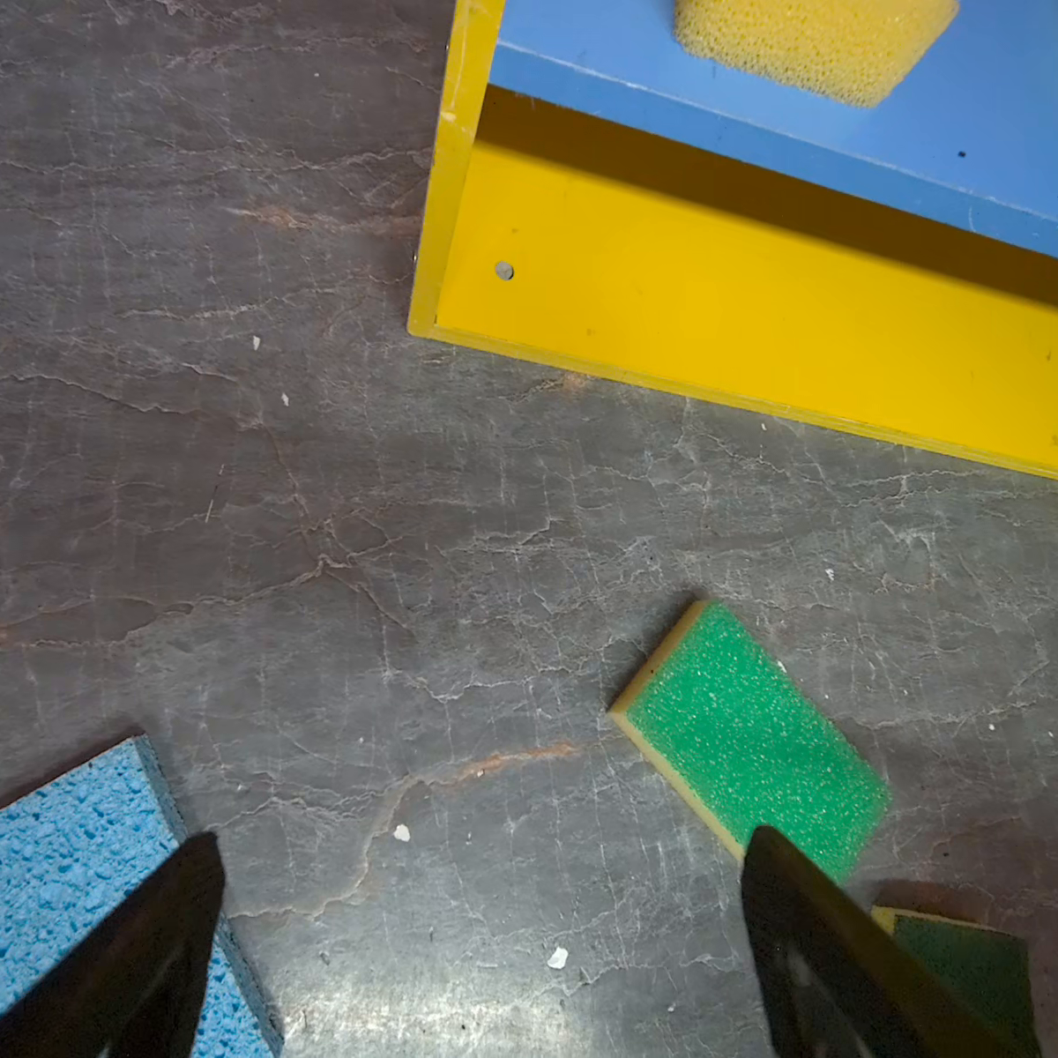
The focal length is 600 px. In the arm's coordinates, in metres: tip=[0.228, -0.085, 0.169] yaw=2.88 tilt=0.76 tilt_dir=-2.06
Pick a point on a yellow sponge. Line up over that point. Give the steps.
Yellow sponge: at (844, 49)
Going straight down, the gripper lands at: (399, 762)
Offset right in the picture ≈ 0.103 m
Offset up in the picture ≈ 0.187 m
Picture right, in the arm's axes = (cos(yaw), sin(yaw)) = (cos(2.88), sin(2.88)) = (-0.966, 0.259)
Picture up, in the arm's axes = (-sin(yaw), cos(yaw)) = (-0.259, -0.966)
Move = offset right × picture right + offset up × picture up = 0.103 × (-0.966, 0.259) + 0.187 × (-0.259, -0.966) = (-0.148, -0.154) m
New position = tip + move = (0.228, -0.085) + (-0.148, -0.154) = (0.080, -0.239) m
Length of the move = √((-0.148)² + (-0.154)²) = 0.214 m
Lined up already (within 0.02 m)? 0.214 ≥ 0.02, so no
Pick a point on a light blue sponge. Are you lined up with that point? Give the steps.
Light blue sponge: at (21, 883)
Going straight down, the gripper lands at: (399, 762)
Offset right in the picture ≈ -0.127 m
Offset up in the picture ≈ -0.033 m
Picture right, in the arm's axes = (cos(yaw), sin(yaw)) = (cos(2.88), sin(2.88)) = (-0.966, 0.259)
Picture up, in the arm's axes = (-sin(yaw), cos(yaw)) = (-0.259, -0.966)
Move = offset right × picture right + offset up × picture up = -0.127 × (-0.966, 0.259) + (-0.033) × (-0.259, -0.966) = (0.131, -0.001) m
New position = tip + move = (0.228, -0.085) + (0.131, -0.001) = (0.359, -0.086) m
Length of the move = √(0.131² + (-0.001)²) = 0.131 m
Lined up (within 0.02 m)? 0.131 ≥ 0.02, so no
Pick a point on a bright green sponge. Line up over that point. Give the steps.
Bright green sponge: at (714, 714)
Going straight down, the gripper lands at: (399, 762)
Offset right in the picture ≈ 0.134 m
Offset up in the picture ≈ 0.017 m
Picture right, in the arm's axes = (cos(yaw), sin(yaw)) = (cos(2.88), sin(2.88)) = (-0.966, 0.259)
Picture up, in the arm's axes = (-sin(yaw), cos(yaw)) = (-0.259, -0.966)
Move = offset right × picture right + offset up × picture up = 0.134 × (-0.966, 0.259) + 0.017 × (-0.259, -0.966) = (-0.134, 0.018) m
New position = tip + move = (0.228, -0.085) + (-0.134, 0.018) = (0.094, -0.067) m
Length of the move = √((-0.134)² + 0.018²) = 0.135 m
Lined up already (within 0.02 m)? 0.135 ≥ 0.02, so no
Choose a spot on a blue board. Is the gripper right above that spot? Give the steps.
Blue board: at (1002, 97)
Going straight down, the gripper lands at: (399, 762)
Offset right in the picture ≈ 0.180 m
Offset up in the picture ≈ 0.203 m
Picture right, in the arm's axes = (cos(yaw), sin(yaw)) = (cos(2.88), sin(2.88)) = (-0.966, 0.259)
Picture up, in the arm's axes = (-sin(yaw), cos(yaw)) = (-0.259, -0.966)
Move = offset right × picture right + offset up × picture up = 0.180 × (-0.966, 0.259) + 0.203 × (-0.259, -0.966) = (-0.226, -0.149) m
New position = tip + move = (0.228, -0.085) + (-0.226, -0.149) = (0.002, -0.234) m
Length of the move = √((-0.226)² + (-0.149)²) = 0.271 m
Lined up (within 0.02 m)? 0.271 ≥ 0.02, so no
